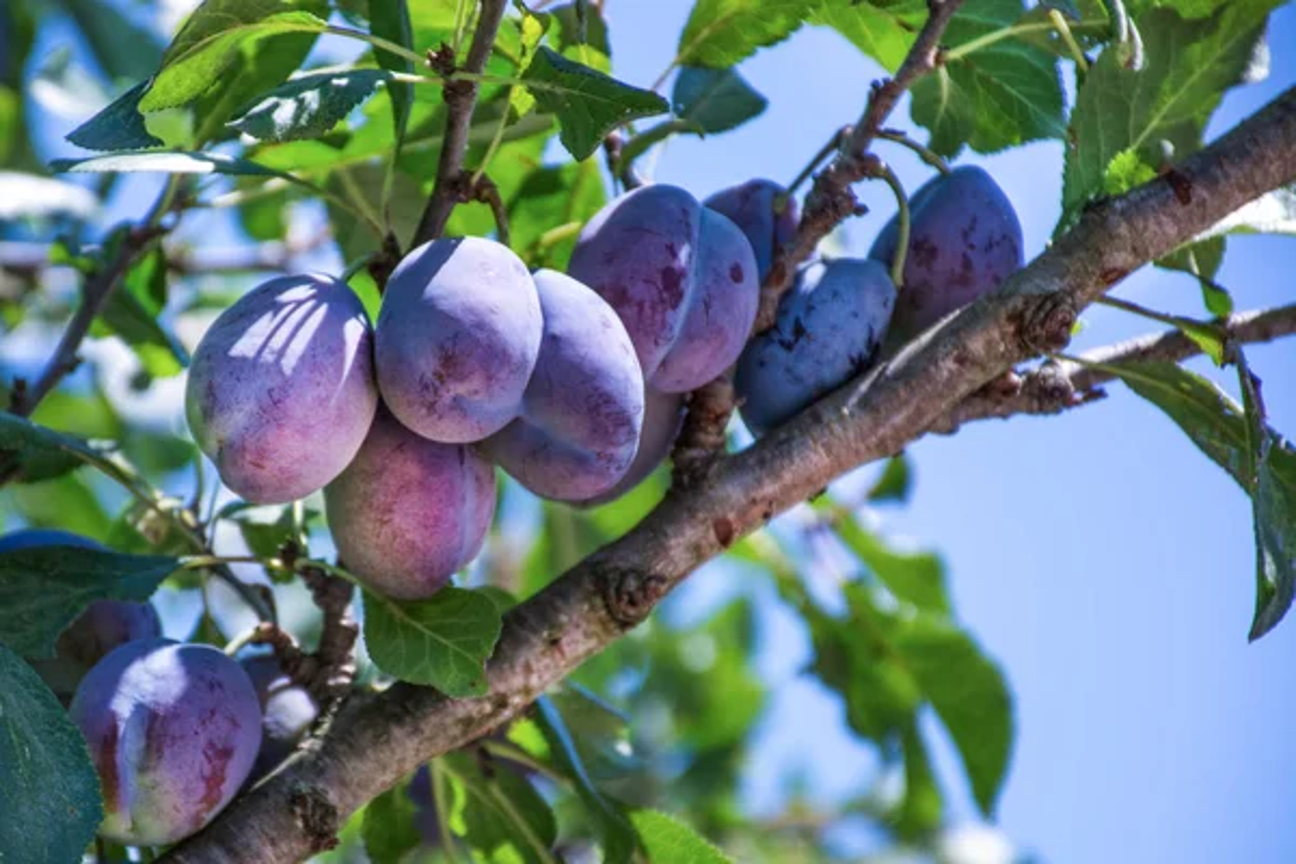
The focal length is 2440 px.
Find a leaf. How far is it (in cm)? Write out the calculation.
Position in the image: (309, 104)
Edges: (236, 128), (389, 74)
Size in pixels = √((389 − 236)² + (128 − 74)²) = 162 px
Actual size ≈ 3.6 cm
Distance from the camera = focal length × actual size ÷ size in pixels = 2440 × 3.6 ÷ 162 = 54.2 cm
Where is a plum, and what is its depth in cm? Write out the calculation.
Position in the image: (284, 387)
Edges: (249, 500), (318, 277)
Size in pixels = √((318 − 249)² + (500 − 277)²) = 233 px
Actual size ≈ 4.9 cm
Distance from the camera = focal length × actual size ÷ size in pixels = 2440 × 4.9 ÷ 233 = 51.3 cm
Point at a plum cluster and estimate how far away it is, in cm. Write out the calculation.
Position in the image: (556, 363)
Edges: (212, 454), (1016, 234)
Size in pixels = √((1016 − 212)² + (454 − 234)²) = 834 px
Actual size ≈ 18.6 cm
Distance from the camera = focal length × actual size ÷ size in pixels = 2440 × 18.6 ÷ 834 = 54.4 cm
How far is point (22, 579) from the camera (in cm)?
57.0
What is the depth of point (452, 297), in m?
0.521
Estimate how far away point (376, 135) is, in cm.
69.7
